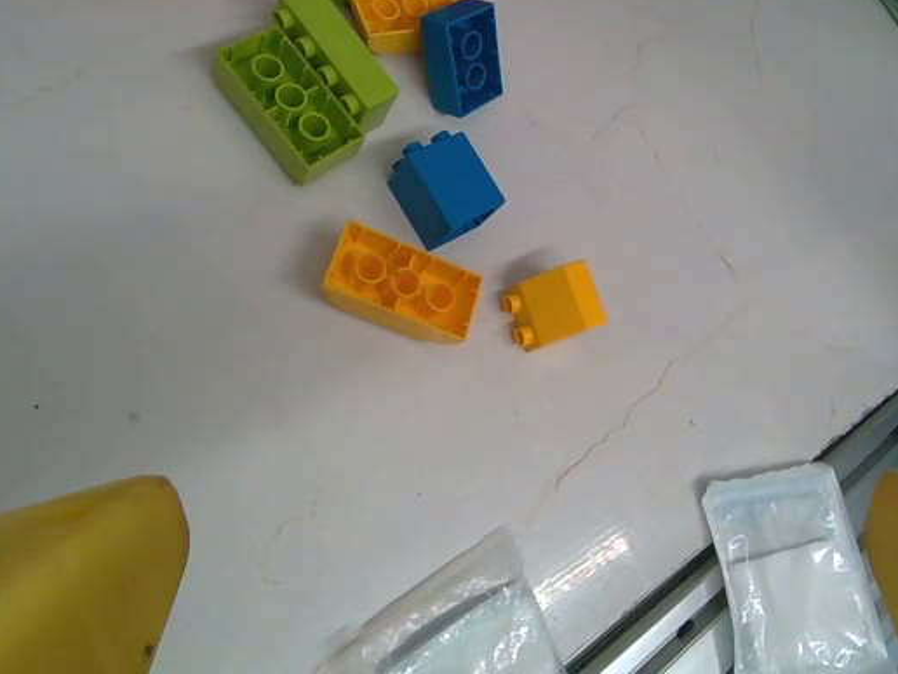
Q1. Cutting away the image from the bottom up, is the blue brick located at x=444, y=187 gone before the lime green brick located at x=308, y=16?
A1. Yes

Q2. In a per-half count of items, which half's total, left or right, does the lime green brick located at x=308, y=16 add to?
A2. Left

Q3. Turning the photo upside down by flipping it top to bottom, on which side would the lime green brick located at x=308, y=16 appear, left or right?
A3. Left

